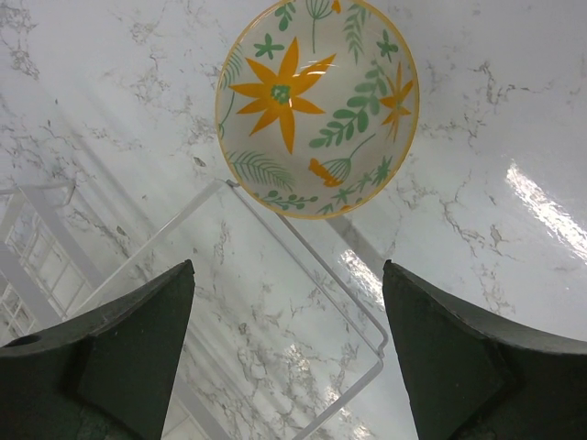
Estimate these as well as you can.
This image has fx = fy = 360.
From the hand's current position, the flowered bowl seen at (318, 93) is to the right.
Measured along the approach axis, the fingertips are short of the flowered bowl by 0.136 m.
